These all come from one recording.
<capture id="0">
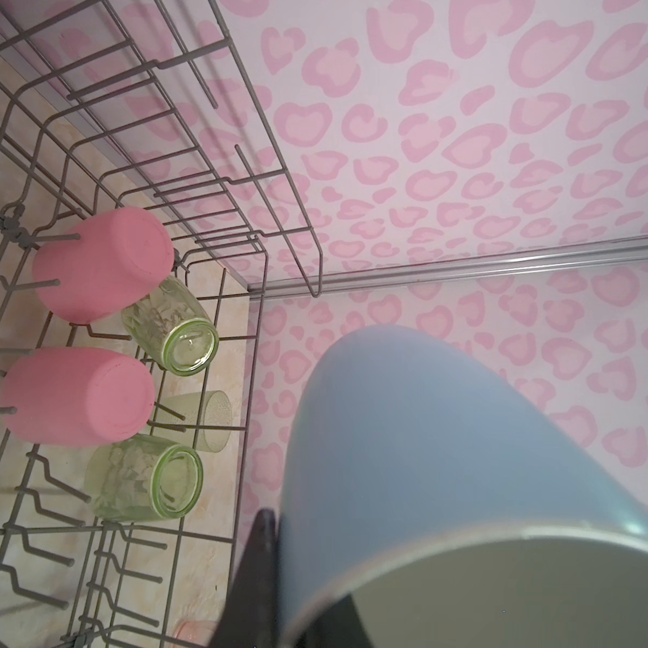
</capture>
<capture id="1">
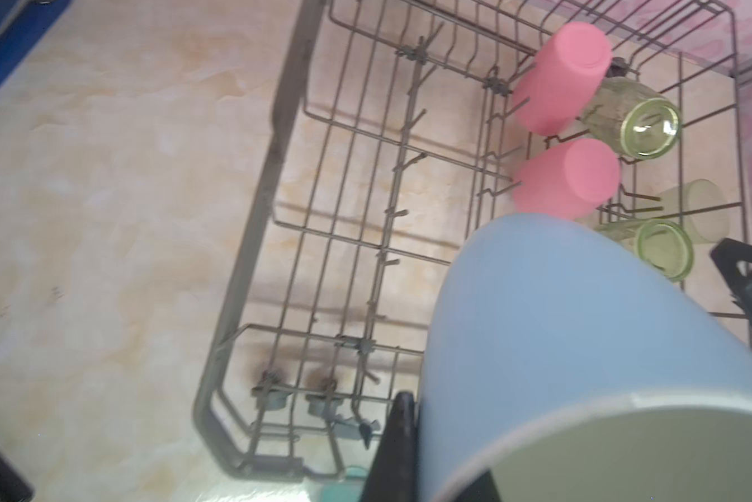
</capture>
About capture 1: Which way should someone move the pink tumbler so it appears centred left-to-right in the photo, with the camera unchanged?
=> Left
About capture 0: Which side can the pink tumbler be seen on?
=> Left
